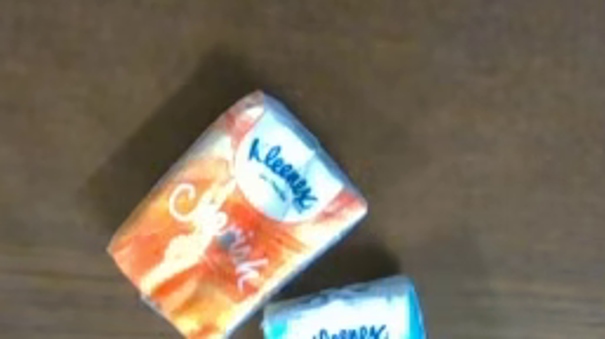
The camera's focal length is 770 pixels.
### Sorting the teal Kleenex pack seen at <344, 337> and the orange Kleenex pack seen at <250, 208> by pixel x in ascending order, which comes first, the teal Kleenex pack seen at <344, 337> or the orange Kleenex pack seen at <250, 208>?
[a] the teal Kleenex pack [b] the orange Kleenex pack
[b]

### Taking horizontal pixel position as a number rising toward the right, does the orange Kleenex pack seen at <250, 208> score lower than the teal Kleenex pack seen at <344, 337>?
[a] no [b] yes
[b]

